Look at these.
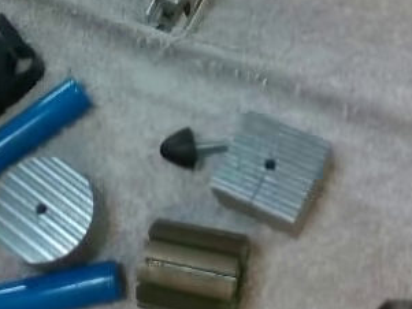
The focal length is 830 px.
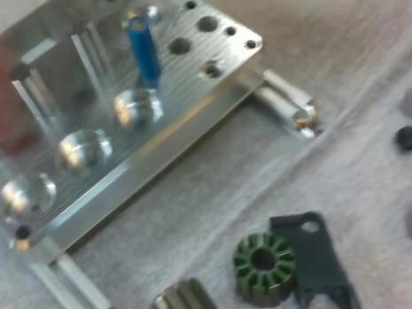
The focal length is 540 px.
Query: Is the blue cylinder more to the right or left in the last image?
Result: left
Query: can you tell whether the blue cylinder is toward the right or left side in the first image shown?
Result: left
